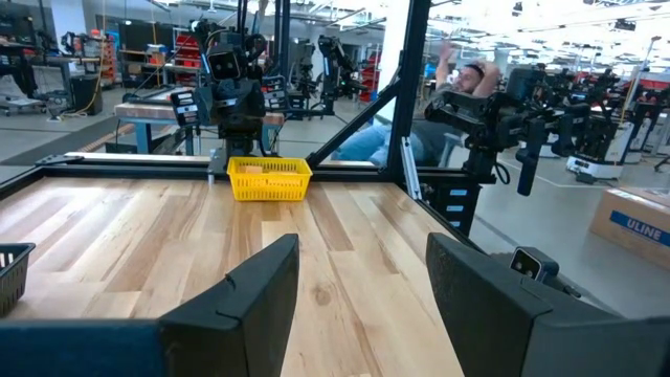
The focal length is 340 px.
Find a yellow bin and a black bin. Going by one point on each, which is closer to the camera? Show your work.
Yellow bin: at (277, 184), depth ≈ 62.8 cm
Black bin: at (15, 251), depth ≈ 33.2 cm
Comparison: 33.2 < 62.8
Closer to the camera: black bin
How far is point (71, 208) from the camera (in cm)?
53.2
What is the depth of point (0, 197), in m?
0.543
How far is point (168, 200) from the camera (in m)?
0.597
